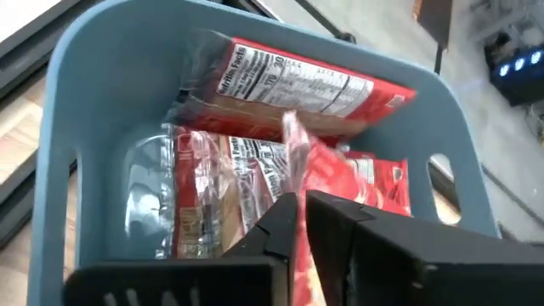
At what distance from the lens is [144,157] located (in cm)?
20.2

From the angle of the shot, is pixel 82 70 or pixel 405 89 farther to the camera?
pixel 405 89

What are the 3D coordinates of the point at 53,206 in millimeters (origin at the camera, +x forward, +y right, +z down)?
(87, -71, 16)

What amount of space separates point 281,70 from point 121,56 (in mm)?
81

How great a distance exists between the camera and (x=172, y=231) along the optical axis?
0.637 feet

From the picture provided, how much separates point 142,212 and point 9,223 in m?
0.070

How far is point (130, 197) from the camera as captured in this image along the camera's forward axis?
0.192 meters

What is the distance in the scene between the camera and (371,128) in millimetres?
261

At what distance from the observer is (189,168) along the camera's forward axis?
0.596ft

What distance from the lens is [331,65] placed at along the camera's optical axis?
0.574 feet

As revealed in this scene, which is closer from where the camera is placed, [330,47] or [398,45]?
[330,47]

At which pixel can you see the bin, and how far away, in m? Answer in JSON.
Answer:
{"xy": [94, 153], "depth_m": 0.145}

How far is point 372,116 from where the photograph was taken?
0.746 feet

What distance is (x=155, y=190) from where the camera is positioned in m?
0.200

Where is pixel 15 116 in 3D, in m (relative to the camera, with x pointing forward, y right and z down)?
(0.173, -0.165, -0.025)

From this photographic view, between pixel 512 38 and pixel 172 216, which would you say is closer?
pixel 172 216

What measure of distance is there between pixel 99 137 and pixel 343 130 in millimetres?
183

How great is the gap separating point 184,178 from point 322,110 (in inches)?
4.28
